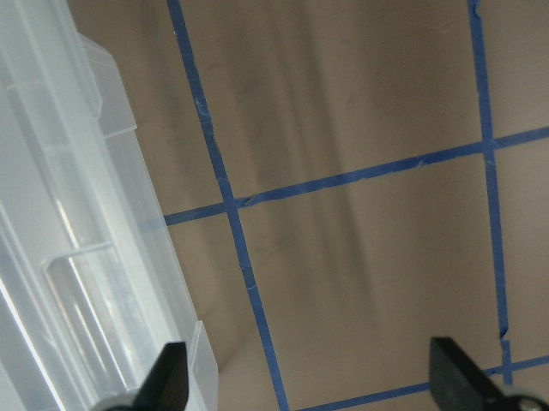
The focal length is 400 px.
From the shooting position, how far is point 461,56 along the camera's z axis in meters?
0.333

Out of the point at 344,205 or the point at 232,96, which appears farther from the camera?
the point at 344,205

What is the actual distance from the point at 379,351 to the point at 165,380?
33.4 centimetres

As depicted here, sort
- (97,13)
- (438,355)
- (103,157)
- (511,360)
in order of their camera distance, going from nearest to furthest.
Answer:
(438,355) → (103,157) → (97,13) → (511,360)

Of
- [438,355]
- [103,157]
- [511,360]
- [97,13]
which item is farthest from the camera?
[511,360]

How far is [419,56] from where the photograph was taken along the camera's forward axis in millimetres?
332

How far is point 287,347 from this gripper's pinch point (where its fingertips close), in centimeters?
25.7

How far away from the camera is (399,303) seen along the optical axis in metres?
0.393

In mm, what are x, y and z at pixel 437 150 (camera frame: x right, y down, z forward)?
(143, -49, 354)

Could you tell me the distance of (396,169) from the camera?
357 mm

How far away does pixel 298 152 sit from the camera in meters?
0.351

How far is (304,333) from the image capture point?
0.399m

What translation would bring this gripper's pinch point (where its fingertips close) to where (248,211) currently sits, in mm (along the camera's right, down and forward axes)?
(-37, -52, 204)

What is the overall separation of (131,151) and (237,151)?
3.59 inches

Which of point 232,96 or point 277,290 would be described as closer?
point 232,96

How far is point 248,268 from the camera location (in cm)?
37.9

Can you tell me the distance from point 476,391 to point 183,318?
31.5 centimetres

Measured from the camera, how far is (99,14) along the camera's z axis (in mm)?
317

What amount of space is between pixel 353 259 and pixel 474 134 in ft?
0.508

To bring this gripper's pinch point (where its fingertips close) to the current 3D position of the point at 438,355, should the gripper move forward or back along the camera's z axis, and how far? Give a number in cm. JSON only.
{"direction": "back", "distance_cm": 2.4}

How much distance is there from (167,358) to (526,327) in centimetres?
40.4

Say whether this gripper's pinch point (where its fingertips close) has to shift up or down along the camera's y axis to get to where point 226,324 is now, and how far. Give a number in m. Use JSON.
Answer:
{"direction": "down", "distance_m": 0.059}

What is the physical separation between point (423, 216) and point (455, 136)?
0.076m

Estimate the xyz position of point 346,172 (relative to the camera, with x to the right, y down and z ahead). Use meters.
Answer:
(0.062, -0.030, 0.357)

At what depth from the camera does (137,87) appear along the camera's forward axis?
0.333 meters

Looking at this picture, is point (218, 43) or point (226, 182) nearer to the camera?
point (218, 43)

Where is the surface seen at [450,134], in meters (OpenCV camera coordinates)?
(0.153, -0.062, 0.350)
